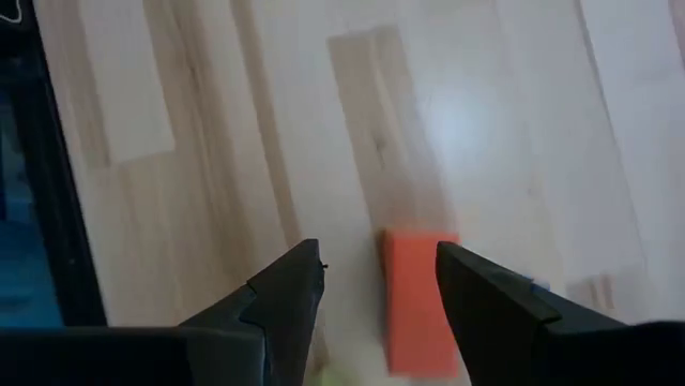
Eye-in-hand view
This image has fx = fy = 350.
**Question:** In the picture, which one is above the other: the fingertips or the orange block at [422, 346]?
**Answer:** The fingertips.

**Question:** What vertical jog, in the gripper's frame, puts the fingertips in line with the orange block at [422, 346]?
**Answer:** Down: 2.2 inches.

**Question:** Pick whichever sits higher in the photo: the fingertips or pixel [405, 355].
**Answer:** The fingertips.

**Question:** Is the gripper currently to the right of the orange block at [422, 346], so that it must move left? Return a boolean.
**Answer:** false

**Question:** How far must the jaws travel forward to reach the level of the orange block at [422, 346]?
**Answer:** 0.8 inches.

